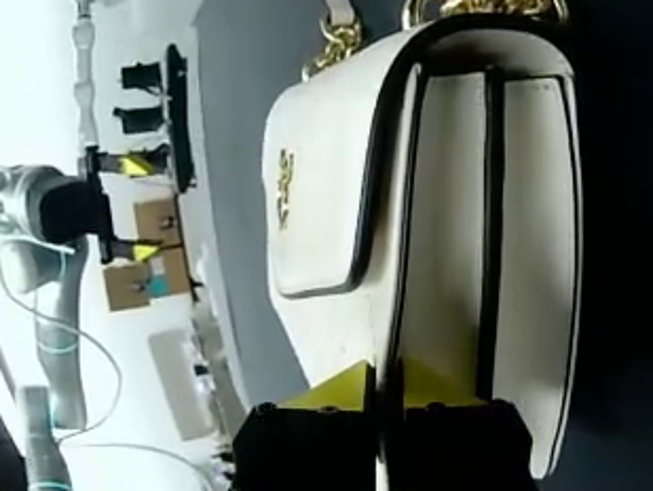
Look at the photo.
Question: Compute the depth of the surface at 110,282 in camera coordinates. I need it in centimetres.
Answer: 263.3 cm

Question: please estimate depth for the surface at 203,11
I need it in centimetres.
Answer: 73.4 cm

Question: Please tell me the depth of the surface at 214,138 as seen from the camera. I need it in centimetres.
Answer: 74.5 cm

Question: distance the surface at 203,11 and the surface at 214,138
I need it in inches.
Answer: 9.9 in

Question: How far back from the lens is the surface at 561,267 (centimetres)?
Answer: 11.0 cm

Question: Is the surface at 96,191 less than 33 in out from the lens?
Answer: yes

